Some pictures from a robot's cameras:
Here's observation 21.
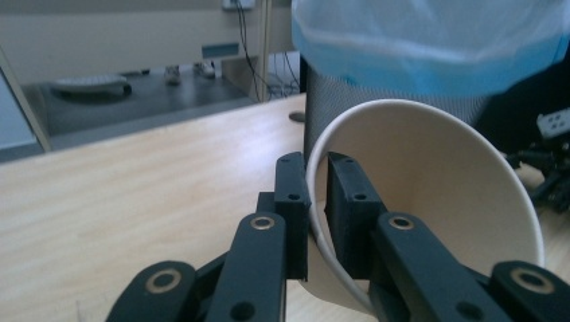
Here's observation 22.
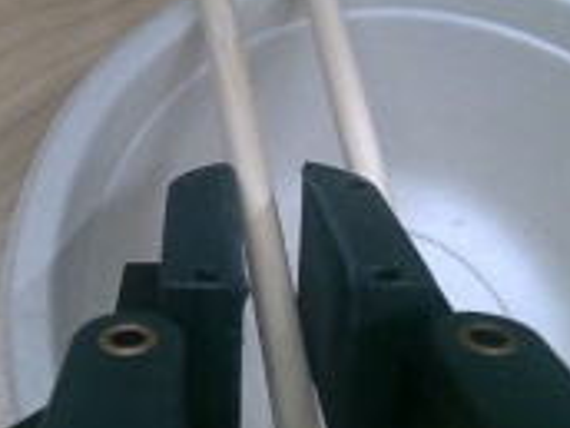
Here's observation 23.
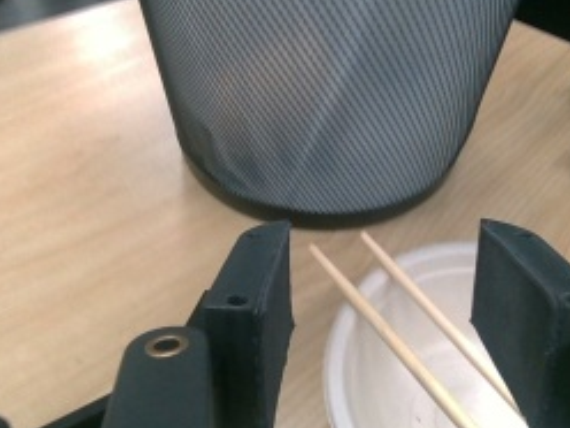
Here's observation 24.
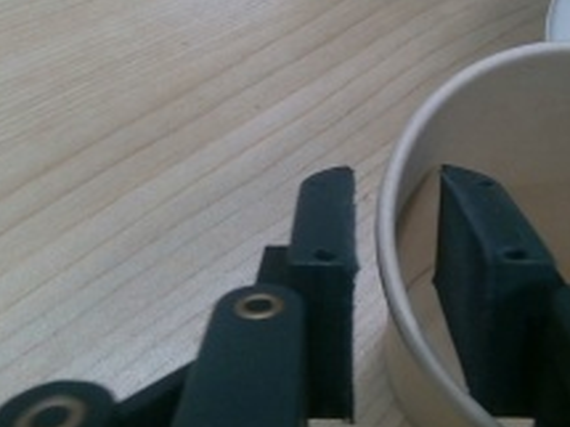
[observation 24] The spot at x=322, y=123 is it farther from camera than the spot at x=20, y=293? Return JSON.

{"result": true}

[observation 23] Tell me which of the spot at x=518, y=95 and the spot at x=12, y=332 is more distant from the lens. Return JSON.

{"result": "spot at x=518, y=95"}

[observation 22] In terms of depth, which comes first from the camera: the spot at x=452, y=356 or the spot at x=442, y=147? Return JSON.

{"result": "spot at x=452, y=356"}

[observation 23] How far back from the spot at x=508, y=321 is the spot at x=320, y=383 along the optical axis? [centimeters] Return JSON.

{"result_cm": 13.8}

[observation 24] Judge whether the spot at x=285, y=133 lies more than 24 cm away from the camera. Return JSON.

{"result": false}

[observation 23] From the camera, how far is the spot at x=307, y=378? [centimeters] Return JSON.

{"result_cm": 22.5}

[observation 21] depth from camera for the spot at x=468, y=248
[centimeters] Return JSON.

{"result_cm": 14.4}

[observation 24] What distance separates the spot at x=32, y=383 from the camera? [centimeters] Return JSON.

{"result_cm": 15.3}

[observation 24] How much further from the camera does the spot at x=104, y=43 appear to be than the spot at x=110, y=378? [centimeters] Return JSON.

{"result_cm": 4.9}

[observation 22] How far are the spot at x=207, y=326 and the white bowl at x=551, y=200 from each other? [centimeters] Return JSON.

{"result_cm": 10.3}

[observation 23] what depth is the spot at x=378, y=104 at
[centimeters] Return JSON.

{"result_cm": 23.6}

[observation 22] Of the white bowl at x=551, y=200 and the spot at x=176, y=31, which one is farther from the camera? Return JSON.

{"result": "white bowl at x=551, y=200"}

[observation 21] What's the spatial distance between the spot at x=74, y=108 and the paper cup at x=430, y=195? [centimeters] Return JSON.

{"result_cm": 204.3}

